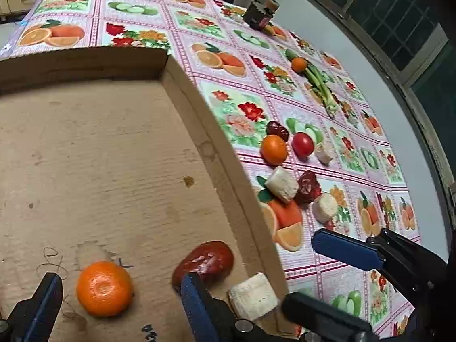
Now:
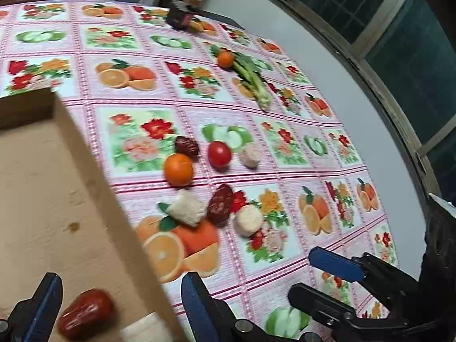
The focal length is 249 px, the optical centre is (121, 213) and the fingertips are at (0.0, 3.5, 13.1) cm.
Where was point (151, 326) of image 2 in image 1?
[263, 285]
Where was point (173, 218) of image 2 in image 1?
[270, 192]
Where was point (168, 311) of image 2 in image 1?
[278, 273]
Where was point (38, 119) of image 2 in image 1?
[145, 78]
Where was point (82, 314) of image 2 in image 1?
[205, 263]
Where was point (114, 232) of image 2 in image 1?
[225, 193]
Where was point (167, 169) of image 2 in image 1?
[265, 147]
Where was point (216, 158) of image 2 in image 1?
[301, 147]
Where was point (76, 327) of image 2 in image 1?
[201, 275]
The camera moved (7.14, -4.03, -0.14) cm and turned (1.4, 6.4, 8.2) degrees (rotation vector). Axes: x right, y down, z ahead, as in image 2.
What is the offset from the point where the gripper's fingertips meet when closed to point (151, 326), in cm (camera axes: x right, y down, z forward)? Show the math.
In image 1: (263, 285)
Lens distortion: too large to triangulate
Estimated depth ~ 16.9 cm
Right of the camera ~ 2.2 cm
Down from the camera ~ 8.3 cm
Offset = (right, down, depth) - fingertips = (2.2, 8.3, 16.9) - (0.0, 3.5, 13.1) = (2.2, 4.8, 3.8) cm
Would the fingertips close on that exact spot? no
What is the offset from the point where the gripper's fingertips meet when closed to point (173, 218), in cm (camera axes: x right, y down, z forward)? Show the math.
In image 1: (270, 192)
Lens distortion: too large to triangulate
Estimated depth ~ 24.3 cm
Right of the camera = (x - centre x) * depth / focal length = (173 - 121) * 24.3 / 249 = 5.1 cm
Down from the camera = (y - centre y) * depth / focal length = (218 - 213) * 24.3 / 249 = 0.5 cm
Offset = (right, down, depth) - fingertips = (5.1, 0.5, 24.3) - (0.0, 3.5, 13.1) = (5.1, -3.0, 11.2) cm
Would the fingertips close on that exact spot? no
